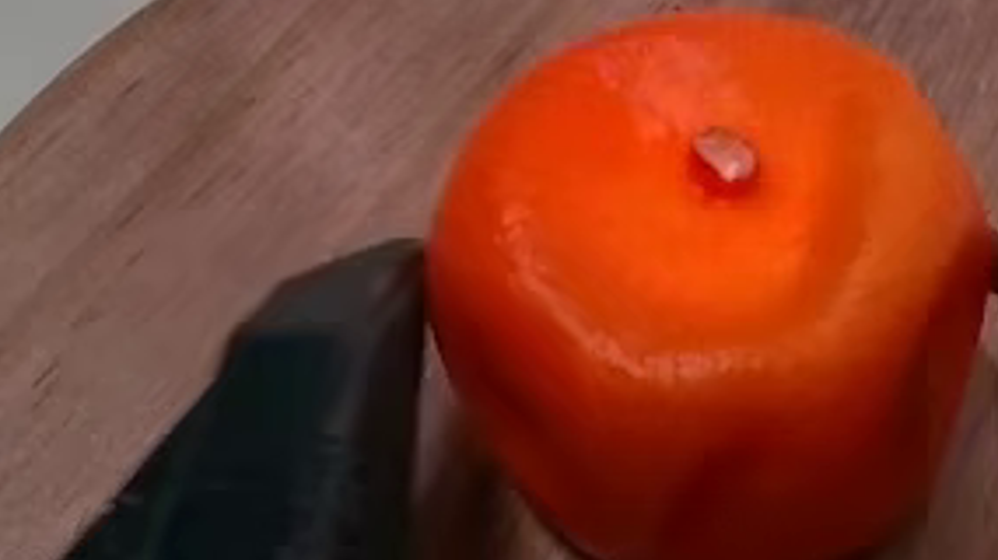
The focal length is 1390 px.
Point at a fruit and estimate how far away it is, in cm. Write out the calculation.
Pixel: (712, 243)
Edge pixels: (432, 297), (985, 297)
Size in pixels = 985 - 432 = 553 px
True size ~ 3.8 cm
Depth = focal length * true size / size in pixels = 1390 * 3.8 / 553 = 9.6 cm
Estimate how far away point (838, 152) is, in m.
0.094
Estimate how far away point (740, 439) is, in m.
0.086
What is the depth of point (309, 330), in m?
0.083
